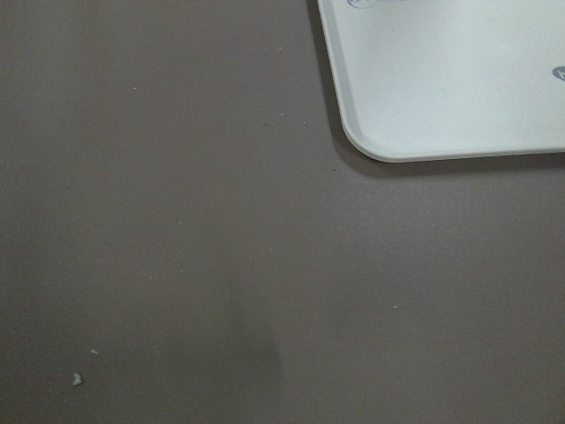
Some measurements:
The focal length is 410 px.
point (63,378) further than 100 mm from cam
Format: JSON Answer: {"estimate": true}
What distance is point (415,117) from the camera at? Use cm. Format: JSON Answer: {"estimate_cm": 30.7}
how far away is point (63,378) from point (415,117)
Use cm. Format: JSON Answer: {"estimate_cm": 28.4}
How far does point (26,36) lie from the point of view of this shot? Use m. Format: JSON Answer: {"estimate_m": 0.317}
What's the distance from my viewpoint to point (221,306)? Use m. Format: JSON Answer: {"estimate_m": 0.243}
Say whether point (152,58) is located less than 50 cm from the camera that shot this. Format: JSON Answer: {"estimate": true}
